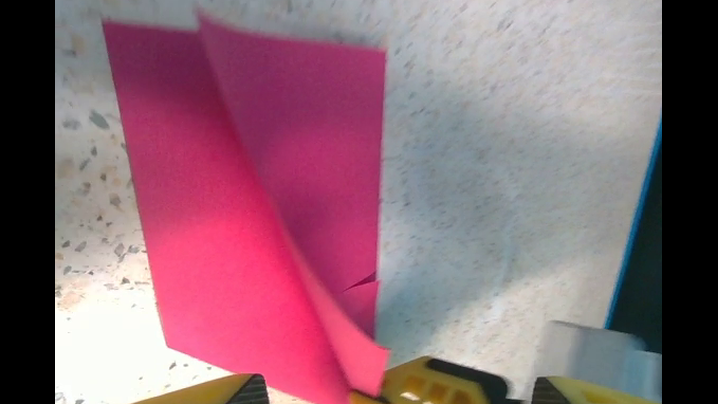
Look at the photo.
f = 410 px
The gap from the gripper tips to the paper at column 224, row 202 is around 8.5 centimeters.
